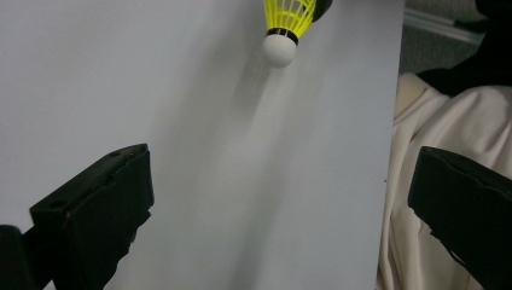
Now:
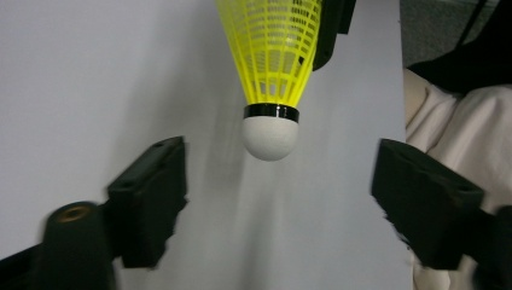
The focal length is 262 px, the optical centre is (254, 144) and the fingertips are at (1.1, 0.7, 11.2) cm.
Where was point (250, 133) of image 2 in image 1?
[266, 44]
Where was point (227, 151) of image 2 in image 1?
[251, 85]
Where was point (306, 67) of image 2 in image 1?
[306, 13]
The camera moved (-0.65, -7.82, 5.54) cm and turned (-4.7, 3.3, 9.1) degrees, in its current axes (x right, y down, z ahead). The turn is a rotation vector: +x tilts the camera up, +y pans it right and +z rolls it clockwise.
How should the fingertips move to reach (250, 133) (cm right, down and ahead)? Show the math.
Same point in image 1: (266, 44)
Lens distortion: small
Corrected for the turn = (266, 44) rotated by (4.7, -3.3, -9.1) degrees = (233, 19)
Shift in y = 19 − 133 = -114 px
Pixels from centre = 19 − 144 = -125 px
Depth = (focal length × move down − pixels from centre × move ahead) / shift = (262 × (-7.82) − (-125) × 5.54) / (-114) = (-2048.84 − (-692.5)) / (-114) = -1356.34 / (-114) = 11.9 cm
Right of the camera = (x − centre x) × depth / focal length = (250 − 254) × 11.9 / 262 = -0.2 cm
Down from the camera = (y − centre y) × depth / focal length = (133 − 144) × 11.9 / 262 = -0.5 cm
Offset = (right, down, depth) − fingertips = (-0.2, -0.5, 11.9) − (1.1, 0.7, 11.2) = (-1.3, -1.2, 0.7) cm
Between the fingers? maybe
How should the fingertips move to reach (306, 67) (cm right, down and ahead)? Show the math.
Same point in image 1: (306, 13)
Lens distortion: small
Corrected for the turn = (306, 13) rotated by (4.7, -3.3, -9.1) degrees = (269, -20)
Shift in y = -20 − 67 = -87 px
Pixels from centre = -20 − 144 = -164 px
Depth = (focal length × move down − pixels from centre × move ahead) / shift = (262 × (-7.82) − (-164) × 5.54) / (-87) = (-2048.84 − (-908.56)) / (-87) = -1140.28 / (-87) = 13.1 cm
Right of the camera = (x − centre x) × depth / focal length = (306 − 254) × 13.1 / 262 = 2.6 cm
Down from the camera = (y − centre y) × depth / focal length = (67 − 144) × 13.1 / 262 = -3.8 cm
Offset = (right, down, depth) − fingertips = (2.6, -3.8, 13.1) − (1.1, 0.7, 11.2) = (1.5, -4.5, 1.9) cm
Between the fingers? no
